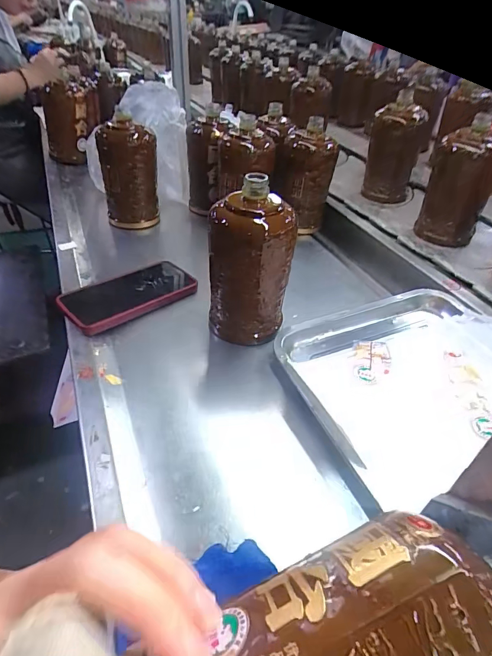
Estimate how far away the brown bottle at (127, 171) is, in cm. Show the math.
Edges: (120, 112), (140, 229)
Real span: about 19.6 cm
Apparent span = sqrt((140 - 120)^2 + (229 - 112)^2) = 119 px
Focal length: about 390 px
Depth = focal length * real span / apparent span = 390 * 19.6 / 119 = 64.2 cm
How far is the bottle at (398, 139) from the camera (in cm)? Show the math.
Edges: (409, 87), (378, 203)
Real span: about 22.5 cm
Apparent span = sqrt((409 - 378)^2 + (203 - 87)^2) = 120 px
Depth = focal length * real span / apparent span = 390 * 22.5 / 120 = 73.1 cm
